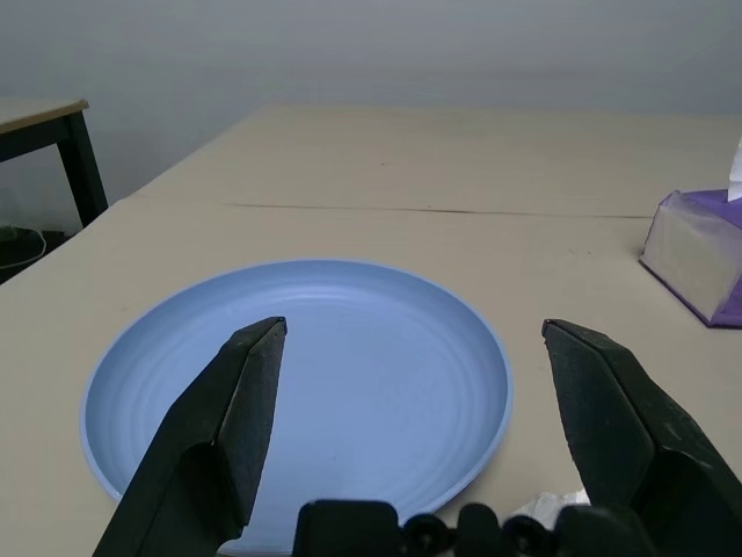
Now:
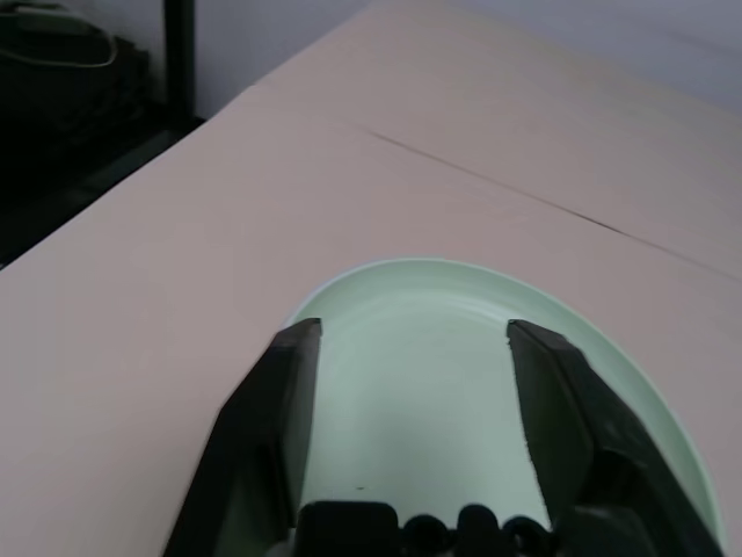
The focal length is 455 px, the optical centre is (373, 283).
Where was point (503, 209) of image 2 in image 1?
[360, 225]
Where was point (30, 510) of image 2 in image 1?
out of view
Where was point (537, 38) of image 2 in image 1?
[393, 109]
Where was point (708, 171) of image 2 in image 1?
[554, 153]
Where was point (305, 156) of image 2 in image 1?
[172, 236]
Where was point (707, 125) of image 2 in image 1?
[552, 125]
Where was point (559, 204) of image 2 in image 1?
[414, 209]
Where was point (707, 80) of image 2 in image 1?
[546, 97]
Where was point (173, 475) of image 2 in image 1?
[16, 493]
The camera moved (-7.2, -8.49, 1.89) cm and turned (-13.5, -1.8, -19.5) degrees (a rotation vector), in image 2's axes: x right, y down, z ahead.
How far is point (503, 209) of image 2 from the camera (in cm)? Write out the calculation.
Match in image 1: (360, 225)
Lens distortion: small
Without the rotation = (360, 225) rotated by (13.5, 1.8, 19.5) degrees = (414, 114)
Disparity in y = 114 - 209 = -95 px
Pixels from centre = 114 - 283 = -169 px
Depth = (focal length · move down - pixels from centre · move ahead) / disparity = (455 · (-8.49) - (-169) · 1.89) / (-95) = (-3862.95 - (-319.41)) / (-95) = -3543.54 / (-95) = 37.3 cm
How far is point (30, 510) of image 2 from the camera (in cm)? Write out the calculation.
Match in image 1: out of view, so can't triangulate
Depth by eye ≈ 15.5 cm
